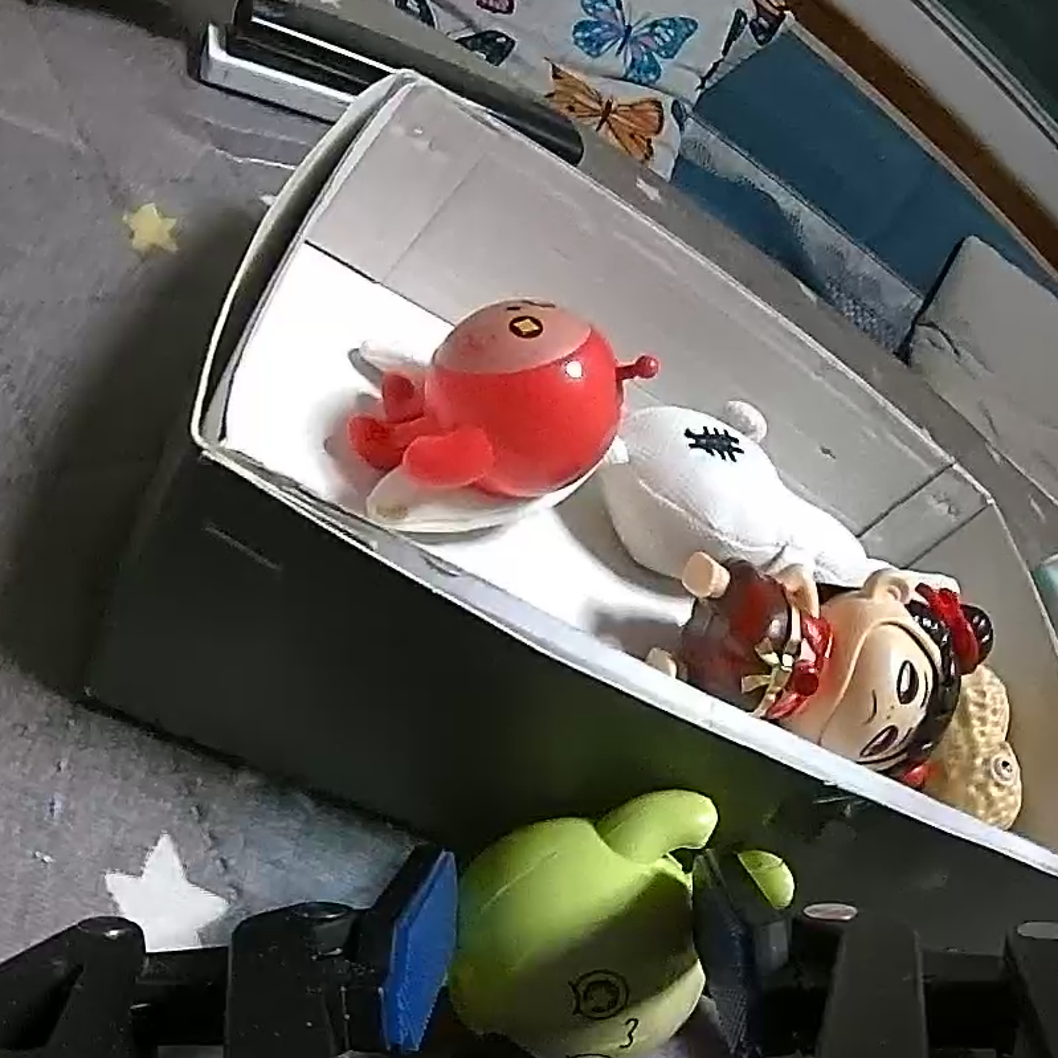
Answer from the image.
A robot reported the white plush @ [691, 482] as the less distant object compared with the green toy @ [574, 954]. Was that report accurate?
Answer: no
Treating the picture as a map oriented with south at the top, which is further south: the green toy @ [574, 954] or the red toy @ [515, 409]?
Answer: the red toy
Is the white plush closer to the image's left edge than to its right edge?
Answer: no
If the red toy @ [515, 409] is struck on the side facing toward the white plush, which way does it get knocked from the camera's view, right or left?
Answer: left
